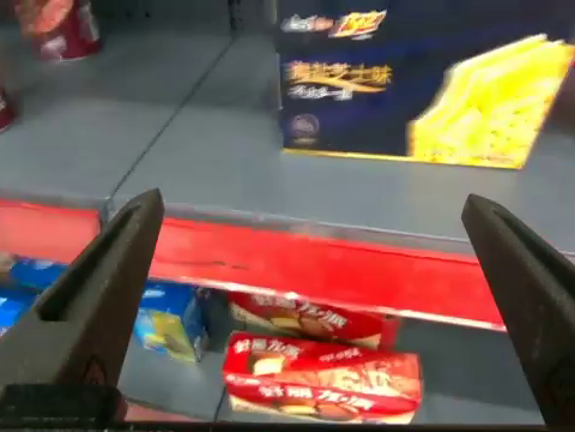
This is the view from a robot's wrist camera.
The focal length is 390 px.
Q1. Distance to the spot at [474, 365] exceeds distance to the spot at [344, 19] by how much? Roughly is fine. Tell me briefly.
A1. About 370mm further away.

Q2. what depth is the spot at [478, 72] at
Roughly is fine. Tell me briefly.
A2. Somewhere near 220mm.

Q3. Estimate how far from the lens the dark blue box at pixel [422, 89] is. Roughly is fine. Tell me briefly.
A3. Roughly 232mm.

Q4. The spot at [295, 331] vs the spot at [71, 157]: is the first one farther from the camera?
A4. Yes.

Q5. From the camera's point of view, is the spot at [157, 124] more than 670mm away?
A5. No.

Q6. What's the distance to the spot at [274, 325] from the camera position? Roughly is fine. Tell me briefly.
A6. 586mm, roughly.

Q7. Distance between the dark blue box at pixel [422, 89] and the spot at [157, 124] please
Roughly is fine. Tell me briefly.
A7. That's roughly 192mm.

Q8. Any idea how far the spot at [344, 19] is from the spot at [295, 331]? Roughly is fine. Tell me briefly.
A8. Somewhere around 458mm.

